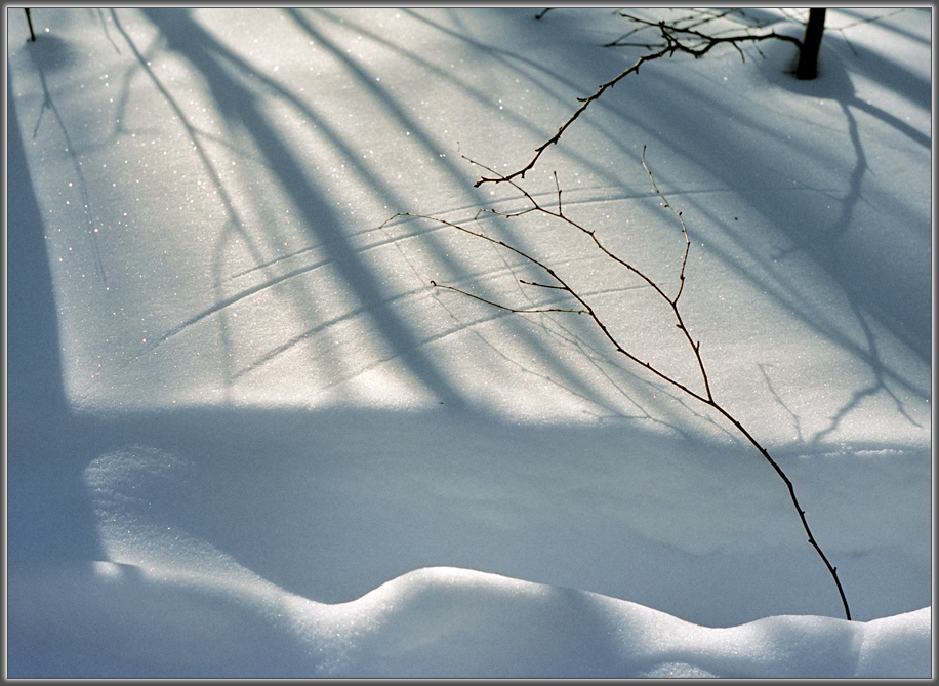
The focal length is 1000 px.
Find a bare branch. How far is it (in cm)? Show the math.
Position in the image: (604, 326)
Opposite edges: (468, 158), (850, 617)
Apparent span = √((850 − 468)² + (617 − 158)²) = 597 px
Real span ≈ 95.0 cm
Distance from the camera = focal length × real span ÷ apparent span = 1000 × 95.0 ÷ 597 = 159.1 cm
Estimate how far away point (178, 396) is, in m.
1.587
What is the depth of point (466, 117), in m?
2.044
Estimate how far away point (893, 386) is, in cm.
162.8
